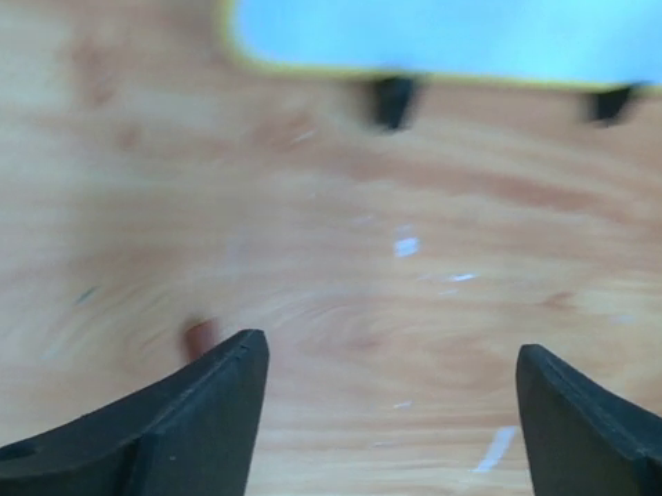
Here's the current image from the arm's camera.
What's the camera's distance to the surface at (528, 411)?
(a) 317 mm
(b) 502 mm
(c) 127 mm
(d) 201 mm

(c)

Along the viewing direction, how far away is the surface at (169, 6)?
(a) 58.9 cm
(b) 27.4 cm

(b)

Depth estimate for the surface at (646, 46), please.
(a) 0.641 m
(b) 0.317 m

(b)

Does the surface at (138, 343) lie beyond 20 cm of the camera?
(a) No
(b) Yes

(b)

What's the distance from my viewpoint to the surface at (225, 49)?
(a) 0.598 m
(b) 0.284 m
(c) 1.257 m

(b)

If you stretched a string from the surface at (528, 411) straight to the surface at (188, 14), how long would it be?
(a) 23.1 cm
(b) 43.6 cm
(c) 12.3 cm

(a)

